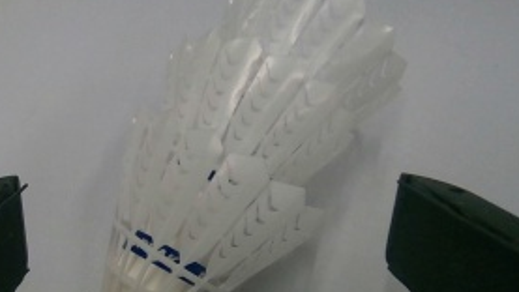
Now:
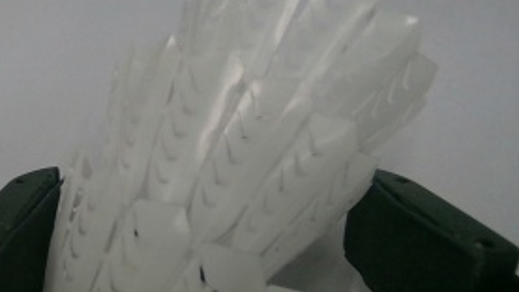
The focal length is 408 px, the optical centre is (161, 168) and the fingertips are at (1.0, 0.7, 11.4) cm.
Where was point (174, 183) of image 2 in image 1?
[215, 124]
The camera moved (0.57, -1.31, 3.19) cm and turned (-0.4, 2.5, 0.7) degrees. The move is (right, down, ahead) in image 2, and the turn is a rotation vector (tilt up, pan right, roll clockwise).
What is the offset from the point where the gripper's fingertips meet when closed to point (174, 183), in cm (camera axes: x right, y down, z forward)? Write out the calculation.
In image 1: (215, 124)
Lens distortion: small
Corrected for the turn = (215, 124) rotated by (0.4, -2.5, -0.7) degrees = (196, 121)
Parallax in y = 121 - 183 = -62 px
Pixels from centre = 121 - 168 = -47 px
Depth = (focal length * move down - pixels from centre * move ahead) / parallax = (408 * (-1.31) - (-47) * 3.19) / (-62) = (-534.48 - (-149.93)) / (-62) = -384.55 / (-62) = 6.2 cm
Right of the camera = (x - centre x) * depth / focal length = (174 - 161) * 6.2 / 408 = 0.2 cm
Down from the camera = (y - centre y) * depth / focal length = (183 - 168) * 6.2 / 408 = 0.2 cm
From the fingertips = (right, down, depth) - fingertips = (0.2, 0.2, 6.2) - (1.0, 0.7, 11.4) = (-0.8, -0.5, -5.2) cm
If I closed now, would that point be between the fingertips? no
